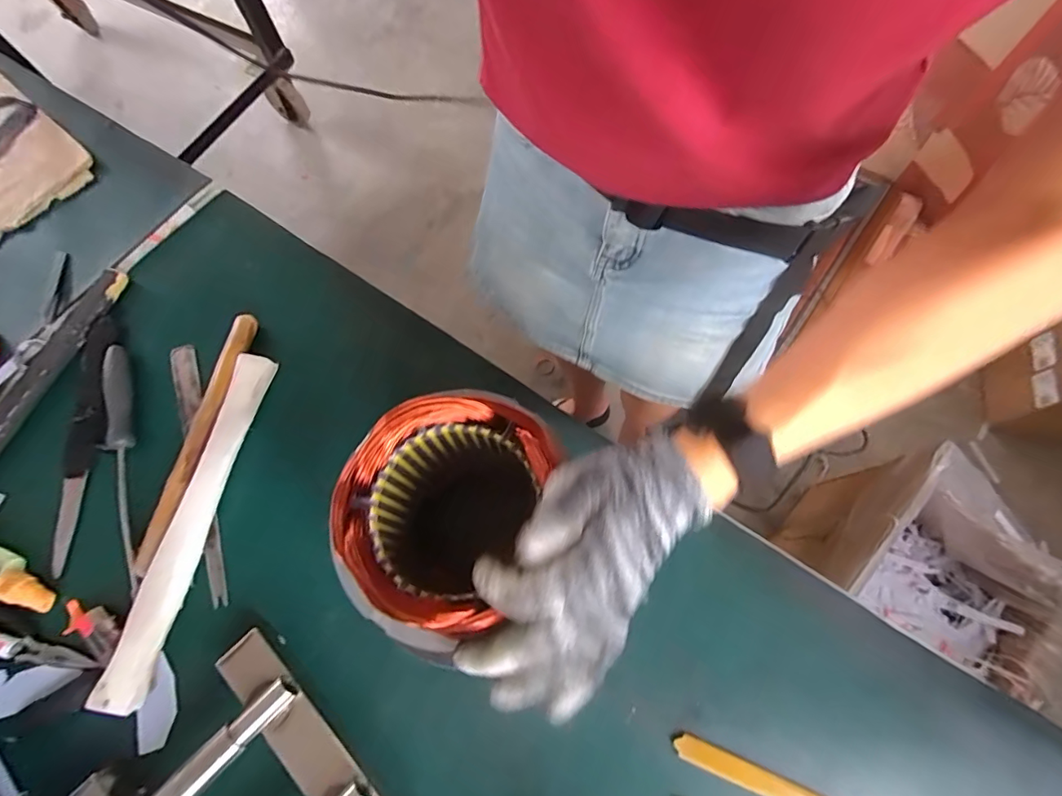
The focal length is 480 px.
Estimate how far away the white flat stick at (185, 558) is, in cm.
42.0
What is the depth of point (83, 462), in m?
0.45
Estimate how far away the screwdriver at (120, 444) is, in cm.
44.8
